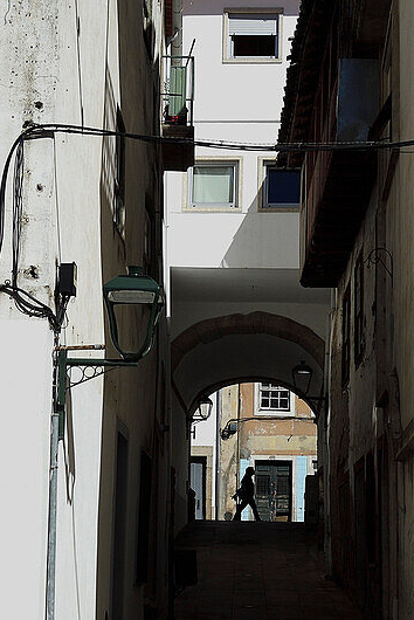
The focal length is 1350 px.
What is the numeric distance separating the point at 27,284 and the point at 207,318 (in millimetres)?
20330

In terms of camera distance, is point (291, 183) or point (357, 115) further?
point (291, 183)

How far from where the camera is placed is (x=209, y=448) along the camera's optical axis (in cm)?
4631

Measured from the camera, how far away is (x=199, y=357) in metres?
31.1

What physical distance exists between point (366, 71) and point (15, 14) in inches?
317

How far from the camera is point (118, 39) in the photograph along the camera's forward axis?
38.8 ft

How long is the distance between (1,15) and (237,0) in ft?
69.7

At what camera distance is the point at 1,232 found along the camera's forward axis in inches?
308

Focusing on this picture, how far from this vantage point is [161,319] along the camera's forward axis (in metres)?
20.6

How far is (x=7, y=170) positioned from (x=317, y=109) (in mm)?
12823

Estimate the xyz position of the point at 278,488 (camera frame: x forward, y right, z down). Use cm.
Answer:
(4652, 247, 612)

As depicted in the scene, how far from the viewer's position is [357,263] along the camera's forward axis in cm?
1878

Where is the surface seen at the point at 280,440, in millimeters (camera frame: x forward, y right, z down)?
(45853, 2477, 4412)

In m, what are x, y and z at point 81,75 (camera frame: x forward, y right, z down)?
(9.24, -0.86, -1.60)

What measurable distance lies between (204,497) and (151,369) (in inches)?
1173

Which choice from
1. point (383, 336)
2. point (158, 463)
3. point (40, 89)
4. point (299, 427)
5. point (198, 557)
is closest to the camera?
point (40, 89)

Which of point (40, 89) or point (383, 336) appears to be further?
point (383, 336)

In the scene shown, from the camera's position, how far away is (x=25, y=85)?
26.4ft

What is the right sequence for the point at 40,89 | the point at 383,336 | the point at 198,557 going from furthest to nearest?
the point at 198,557
the point at 383,336
the point at 40,89

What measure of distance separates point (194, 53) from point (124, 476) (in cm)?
1697

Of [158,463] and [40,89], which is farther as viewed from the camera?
[158,463]

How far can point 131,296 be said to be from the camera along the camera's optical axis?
884 centimetres

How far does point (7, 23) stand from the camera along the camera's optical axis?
26.7 feet
